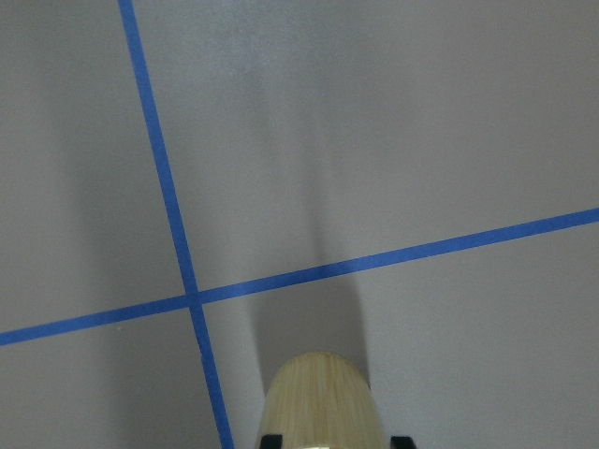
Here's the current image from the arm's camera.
[INFO] camera depth of the tan bamboo cup at x=323, y=403: 25.3 cm
[INFO] the surface at x=314, y=31 camera depth: 31.6 cm
[INFO] the surface at x=349, y=322 depth value: 33.3 cm
[INFO] distance from the tan bamboo cup at x=323, y=403 to the surface at x=349, y=322: 8.9 cm
[INFO] the surface at x=50, y=197–the surface at x=146, y=223 distance: 7.7 cm
[INFO] estimated 3D distance, the surface at x=299, y=105 to the surface at x=314, y=31: 5.4 cm
